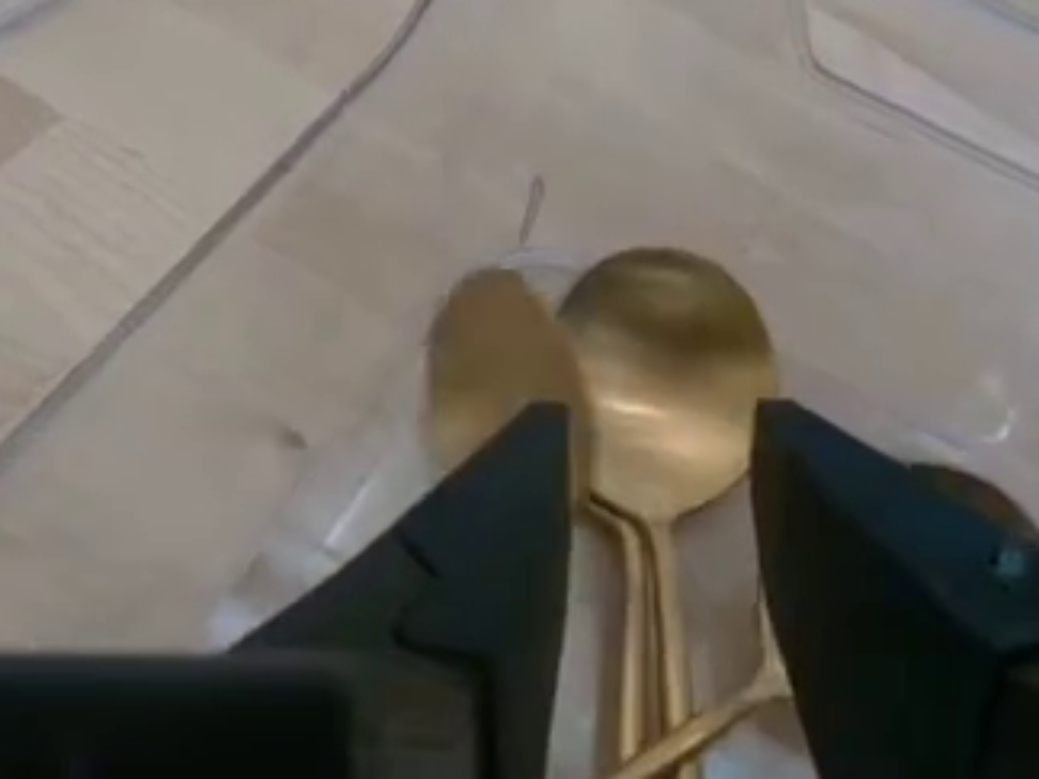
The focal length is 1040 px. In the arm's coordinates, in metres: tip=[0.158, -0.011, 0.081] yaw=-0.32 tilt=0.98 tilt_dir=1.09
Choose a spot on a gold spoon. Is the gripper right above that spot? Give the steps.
Gold spoon: pixel (662, 315)
Going straight down, the gripper lands at: (494, 664)
Gap right in the picture ≈ 0.025 m
Gap up in the picture ≈ 0.059 m
Picture right, in the arm's axes = (cos(yaw), sin(yaw)) = (cos(-0.32), sin(-0.32)) = (0.949, -0.315)
Picture up, in the arm's axes = (-sin(yaw), cos(yaw)) = (0.315, 0.949)
Move = gap right × picture right + gap up × picture up = 0.025 × (0.949, -0.315) + 0.059 × (0.315, 0.949) = (0.042, 0.048) m
Target = tip + move = (0.158, -0.011) + (0.042, 0.048) = (0.200, 0.037) m
Length of the move = √(0.042² + 0.048²) = 0.064 m
Lined up (within 0.02 m)? 0.064 ≥ 0.02, so no
